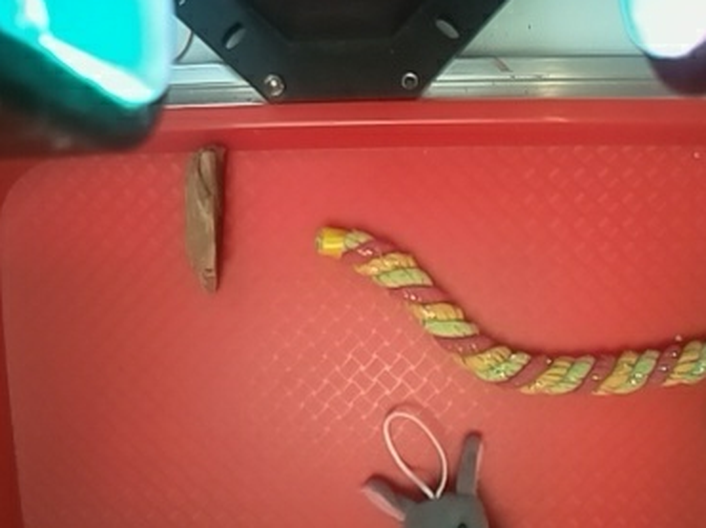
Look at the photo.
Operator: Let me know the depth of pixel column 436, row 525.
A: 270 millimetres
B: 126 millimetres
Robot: A: 270 millimetres
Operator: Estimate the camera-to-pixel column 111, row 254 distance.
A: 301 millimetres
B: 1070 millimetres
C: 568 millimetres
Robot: A: 301 millimetres
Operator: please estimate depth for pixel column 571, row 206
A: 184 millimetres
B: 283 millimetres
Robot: B: 283 millimetres
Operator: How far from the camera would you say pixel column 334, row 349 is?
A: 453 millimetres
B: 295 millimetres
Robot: B: 295 millimetres
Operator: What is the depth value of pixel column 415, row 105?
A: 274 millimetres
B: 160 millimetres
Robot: A: 274 millimetres
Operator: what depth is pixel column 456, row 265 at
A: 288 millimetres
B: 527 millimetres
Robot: A: 288 millimetres
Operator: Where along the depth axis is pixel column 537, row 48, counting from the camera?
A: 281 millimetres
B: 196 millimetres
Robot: A: 281 millimetres
